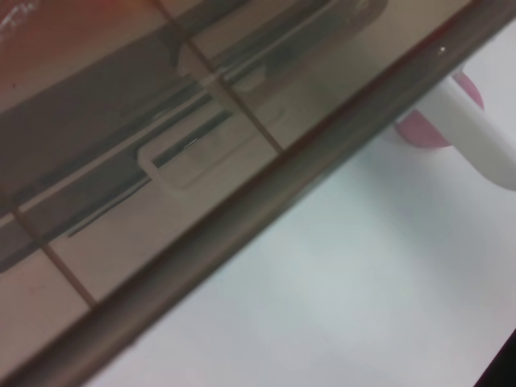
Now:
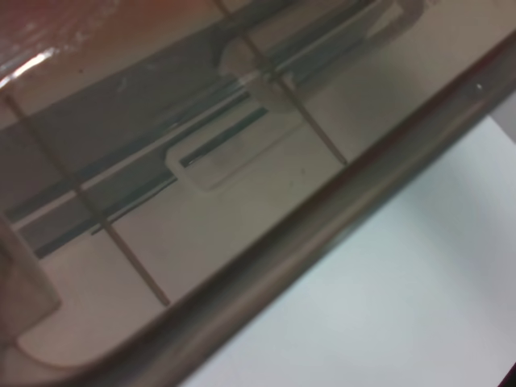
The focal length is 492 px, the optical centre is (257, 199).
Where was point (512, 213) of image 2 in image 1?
[495, 198]
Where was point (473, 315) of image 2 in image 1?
[458, 302]
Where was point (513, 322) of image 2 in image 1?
[498, 307]
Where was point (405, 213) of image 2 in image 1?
[387, 202]
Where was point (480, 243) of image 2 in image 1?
[463, 229]
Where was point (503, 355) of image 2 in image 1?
[489, 341]
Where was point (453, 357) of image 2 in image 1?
[438, 345]
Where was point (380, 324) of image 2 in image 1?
[363, 315]
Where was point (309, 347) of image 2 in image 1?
[292, 340]
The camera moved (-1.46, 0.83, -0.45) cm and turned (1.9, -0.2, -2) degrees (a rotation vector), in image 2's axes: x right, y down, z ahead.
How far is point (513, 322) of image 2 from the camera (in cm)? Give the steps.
Same point in image 1: (498, 307)
Lens distortion: small
Without the rotation = (498, 307) rotated by (-1.9, 0.2, 2) degrees = (498, 333)
Parallax in x = 498 - 513 = -15 px
Pixels from centre = 498 - 257 = 241 px
Depth = (focal length * move right - pixels from centre * move ahead) / parallax = (492 * (-1.46) - 241 * (-0.45)) / (-15) = (-718.32 - (-108.45)) / (-15) = -609.87 / (-15) = 40.7 cm
